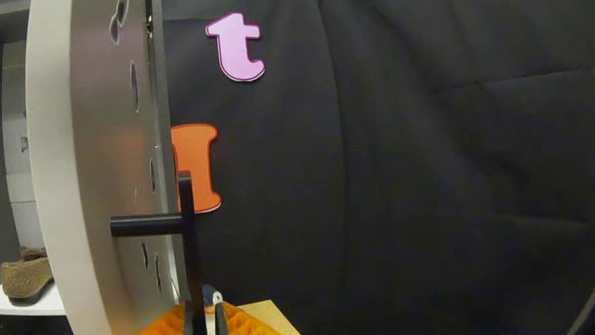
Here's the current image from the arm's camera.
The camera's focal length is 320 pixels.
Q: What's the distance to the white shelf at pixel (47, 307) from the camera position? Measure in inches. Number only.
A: 12.6
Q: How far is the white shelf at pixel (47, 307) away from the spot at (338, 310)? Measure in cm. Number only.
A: 102.9
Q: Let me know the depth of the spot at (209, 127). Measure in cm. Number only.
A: 91.2
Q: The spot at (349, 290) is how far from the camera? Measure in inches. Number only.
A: 42.9
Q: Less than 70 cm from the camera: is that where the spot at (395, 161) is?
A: no
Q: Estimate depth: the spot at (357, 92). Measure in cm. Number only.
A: 102.6
